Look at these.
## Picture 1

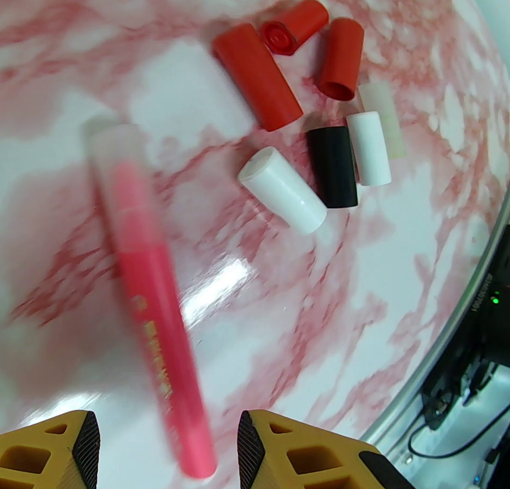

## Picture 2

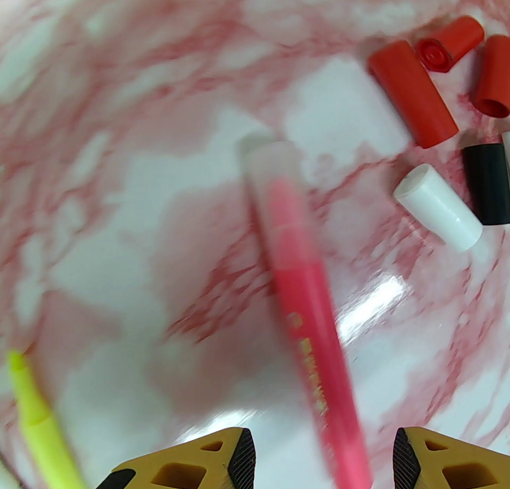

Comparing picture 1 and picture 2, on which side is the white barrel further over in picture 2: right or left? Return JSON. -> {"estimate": "right"}
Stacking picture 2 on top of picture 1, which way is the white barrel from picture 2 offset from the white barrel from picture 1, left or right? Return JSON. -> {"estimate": "right"}
